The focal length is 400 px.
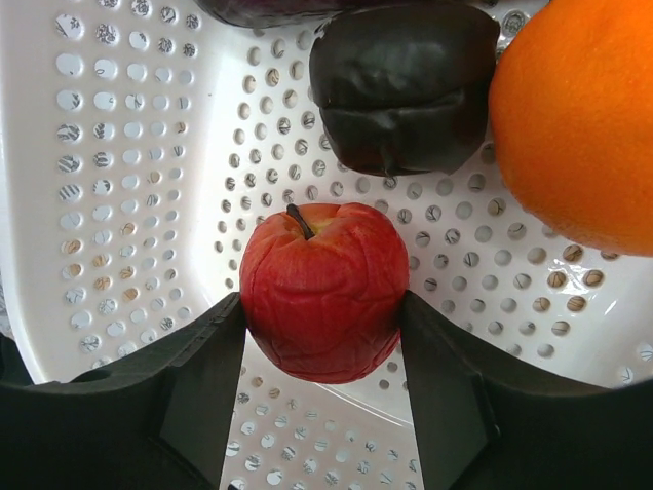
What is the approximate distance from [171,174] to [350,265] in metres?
0.112

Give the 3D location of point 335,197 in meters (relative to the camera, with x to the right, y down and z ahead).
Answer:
(0.004, -0.021, 0.180)

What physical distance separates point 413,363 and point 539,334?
0.229ft

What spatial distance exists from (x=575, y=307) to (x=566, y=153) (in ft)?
0.317

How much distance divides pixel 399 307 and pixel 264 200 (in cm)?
9.2

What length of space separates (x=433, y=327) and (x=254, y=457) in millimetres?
120

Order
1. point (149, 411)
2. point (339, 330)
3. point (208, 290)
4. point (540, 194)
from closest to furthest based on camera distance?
point (149, 411) → point (540, 194) → point (339, 330) → point (208, 290)

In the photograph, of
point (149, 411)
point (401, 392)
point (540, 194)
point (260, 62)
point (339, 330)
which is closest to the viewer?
point (149, 411)

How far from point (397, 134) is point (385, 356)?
0.078 metres

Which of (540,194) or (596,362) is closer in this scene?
(540,194)

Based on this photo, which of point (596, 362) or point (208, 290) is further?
point (208, 290)

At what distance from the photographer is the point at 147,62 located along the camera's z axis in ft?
0.516

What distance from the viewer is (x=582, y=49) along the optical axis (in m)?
0.078

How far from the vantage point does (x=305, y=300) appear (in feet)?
0.402

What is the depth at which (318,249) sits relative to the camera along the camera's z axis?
0.417 ft

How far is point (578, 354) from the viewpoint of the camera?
159mm

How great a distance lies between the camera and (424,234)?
170mm

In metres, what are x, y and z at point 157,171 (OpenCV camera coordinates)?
(-0.077, -0.034, 0.184)

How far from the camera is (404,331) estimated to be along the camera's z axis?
0.459 feet

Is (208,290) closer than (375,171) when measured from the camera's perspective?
No

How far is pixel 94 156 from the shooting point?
155mm

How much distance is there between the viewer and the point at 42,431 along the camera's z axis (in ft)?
0.155

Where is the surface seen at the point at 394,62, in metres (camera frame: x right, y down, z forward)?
(0.018, -0.049, 0.108)
